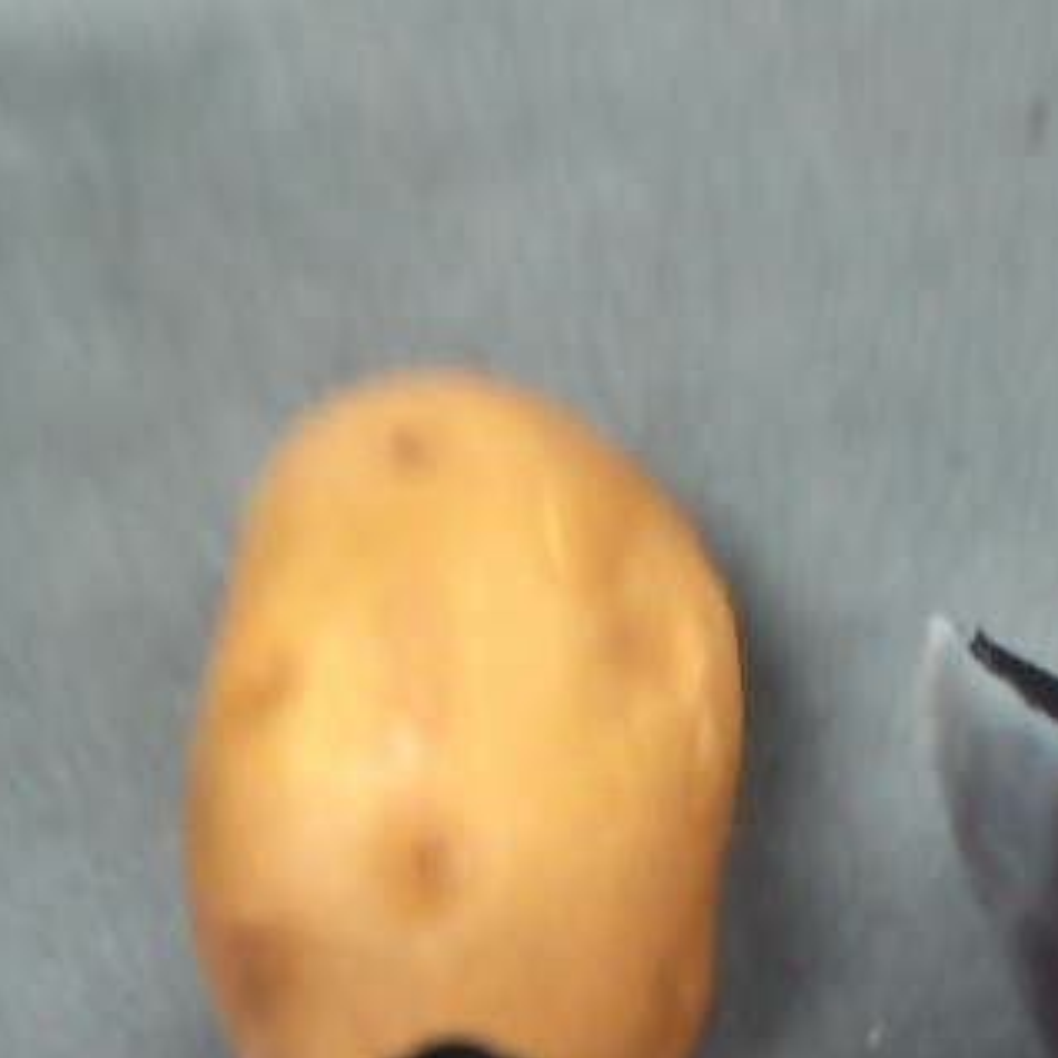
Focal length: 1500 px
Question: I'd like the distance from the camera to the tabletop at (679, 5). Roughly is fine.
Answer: 10 inches from the camera.

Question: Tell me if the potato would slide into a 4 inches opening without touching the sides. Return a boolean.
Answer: true

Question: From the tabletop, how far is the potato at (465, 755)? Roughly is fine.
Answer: It comes to 6 inches.

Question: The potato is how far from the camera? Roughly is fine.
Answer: Estimated at 6 inches.

